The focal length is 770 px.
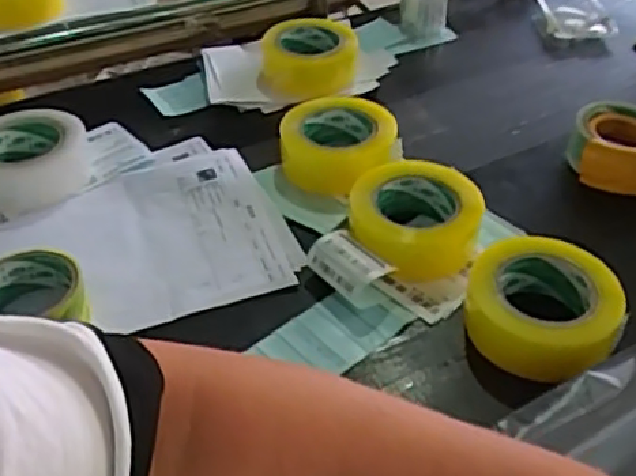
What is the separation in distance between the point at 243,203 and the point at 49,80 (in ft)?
1.240

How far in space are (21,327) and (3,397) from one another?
42mm

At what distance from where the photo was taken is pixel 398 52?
113.0 centimetres

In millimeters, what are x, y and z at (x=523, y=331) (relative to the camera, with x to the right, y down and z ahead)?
(178, 80, 672)

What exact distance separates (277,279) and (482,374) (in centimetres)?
21.4

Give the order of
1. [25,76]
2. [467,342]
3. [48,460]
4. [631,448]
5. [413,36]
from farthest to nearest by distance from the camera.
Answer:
[413,36] → [25,76] → [467,342] → [631,448] → [48,460]

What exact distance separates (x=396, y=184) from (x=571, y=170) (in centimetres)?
22.4

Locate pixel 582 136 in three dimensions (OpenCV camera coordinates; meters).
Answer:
(0.298, -0.114, 0.863)

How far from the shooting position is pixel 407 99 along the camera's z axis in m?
1.032

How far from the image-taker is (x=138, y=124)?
0.981m

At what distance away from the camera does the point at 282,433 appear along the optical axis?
0.314m

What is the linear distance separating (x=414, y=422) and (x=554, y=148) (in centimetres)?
65.8

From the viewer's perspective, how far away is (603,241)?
34.38 inches

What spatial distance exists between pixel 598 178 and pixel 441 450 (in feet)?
2.027

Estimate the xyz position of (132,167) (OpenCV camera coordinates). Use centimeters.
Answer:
(-21.4, -8.1, 89.4)

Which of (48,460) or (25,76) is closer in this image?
(48,460)

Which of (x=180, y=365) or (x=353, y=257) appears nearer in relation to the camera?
(x=180, y=365)

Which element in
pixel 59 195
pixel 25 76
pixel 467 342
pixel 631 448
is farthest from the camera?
pixel 25 76

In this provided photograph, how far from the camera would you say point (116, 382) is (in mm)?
290

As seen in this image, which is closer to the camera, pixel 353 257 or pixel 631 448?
pixel 631 448

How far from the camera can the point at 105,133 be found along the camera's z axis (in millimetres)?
950

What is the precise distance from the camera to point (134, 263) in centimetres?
81.0

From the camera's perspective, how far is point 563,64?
3.643 feet
